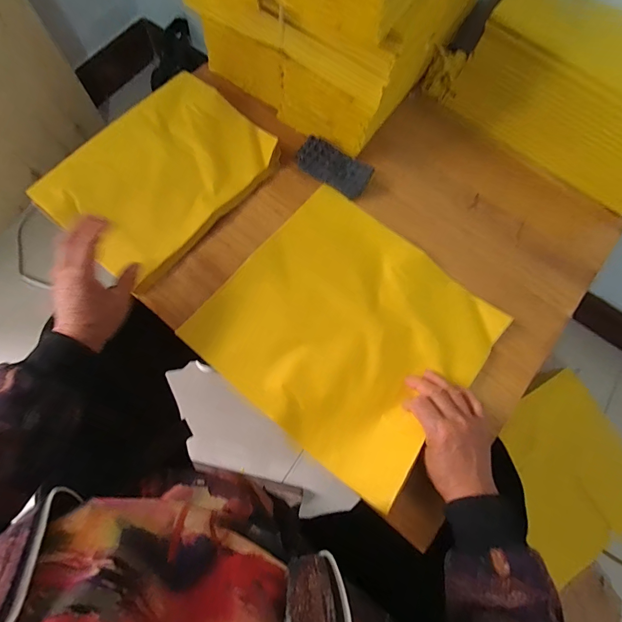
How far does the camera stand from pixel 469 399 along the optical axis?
0.40 metres

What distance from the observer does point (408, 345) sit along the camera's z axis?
0.44m

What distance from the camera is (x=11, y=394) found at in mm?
293

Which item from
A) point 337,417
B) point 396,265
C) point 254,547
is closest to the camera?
point 254,547

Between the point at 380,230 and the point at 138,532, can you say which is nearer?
the point at 138,532

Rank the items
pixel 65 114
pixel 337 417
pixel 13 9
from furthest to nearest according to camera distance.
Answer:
pixel 65 114, pixel 13 9, pixel 337 417

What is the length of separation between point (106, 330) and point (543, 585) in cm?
46.4

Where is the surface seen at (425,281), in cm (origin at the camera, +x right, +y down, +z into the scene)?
(15.0, -3.9, 46.4)

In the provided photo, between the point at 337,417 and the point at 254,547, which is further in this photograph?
the point at 337,417

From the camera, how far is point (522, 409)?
79.0 centimetres

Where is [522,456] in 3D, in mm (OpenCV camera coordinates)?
(454, 314, 769)

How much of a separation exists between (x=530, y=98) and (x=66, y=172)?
670 millimetres

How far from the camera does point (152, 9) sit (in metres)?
0.96

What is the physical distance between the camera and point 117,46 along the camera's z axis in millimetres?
963

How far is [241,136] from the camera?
0.51 metres

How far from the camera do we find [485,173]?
1.746 feet

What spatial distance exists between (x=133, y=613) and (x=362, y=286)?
1.223 ft

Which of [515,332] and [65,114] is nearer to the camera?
[515,332]

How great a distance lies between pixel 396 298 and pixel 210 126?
0.37m

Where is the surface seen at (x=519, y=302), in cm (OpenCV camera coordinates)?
(28.2, -1.2, 48.3)

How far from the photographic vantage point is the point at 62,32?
0.81 meters

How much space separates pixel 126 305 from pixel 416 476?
15.46 inches

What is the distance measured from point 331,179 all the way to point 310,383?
283mm
